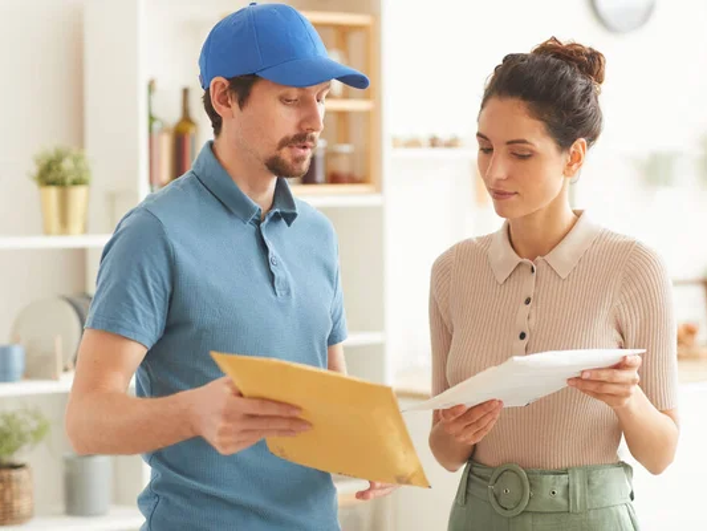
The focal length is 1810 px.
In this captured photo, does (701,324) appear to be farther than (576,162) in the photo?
Yes

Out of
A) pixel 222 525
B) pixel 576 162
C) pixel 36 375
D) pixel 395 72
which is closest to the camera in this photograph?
pixel 222 525

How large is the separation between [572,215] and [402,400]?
107 inches

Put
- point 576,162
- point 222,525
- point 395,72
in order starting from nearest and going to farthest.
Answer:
point 222,525
point 576,162
point 395,72

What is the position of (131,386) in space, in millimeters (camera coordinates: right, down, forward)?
(-662, 363, 5416)

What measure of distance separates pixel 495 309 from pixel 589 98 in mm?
418

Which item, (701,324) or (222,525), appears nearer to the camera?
(222,525)

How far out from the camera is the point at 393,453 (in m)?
2.44

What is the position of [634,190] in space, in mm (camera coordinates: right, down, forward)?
(1149, -306, 7396)

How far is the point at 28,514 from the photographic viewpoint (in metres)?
5.30

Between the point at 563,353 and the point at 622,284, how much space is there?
63 cm

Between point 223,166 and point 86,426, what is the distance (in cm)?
58

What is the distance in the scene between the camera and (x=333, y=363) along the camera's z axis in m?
3.19

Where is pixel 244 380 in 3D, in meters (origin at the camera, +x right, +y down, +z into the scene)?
(-0.14, 0.14, 2.26)

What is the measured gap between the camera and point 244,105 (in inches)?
113

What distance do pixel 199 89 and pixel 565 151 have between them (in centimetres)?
283

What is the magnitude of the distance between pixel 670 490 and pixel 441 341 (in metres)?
2.87

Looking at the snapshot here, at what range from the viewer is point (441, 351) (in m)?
3.39

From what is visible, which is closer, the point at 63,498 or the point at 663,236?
the point at 63,498

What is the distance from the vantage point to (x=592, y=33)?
717 cm

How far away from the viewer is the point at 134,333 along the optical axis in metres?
2.60

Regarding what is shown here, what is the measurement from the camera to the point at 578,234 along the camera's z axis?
10.5 feet

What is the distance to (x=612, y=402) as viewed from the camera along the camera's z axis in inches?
112
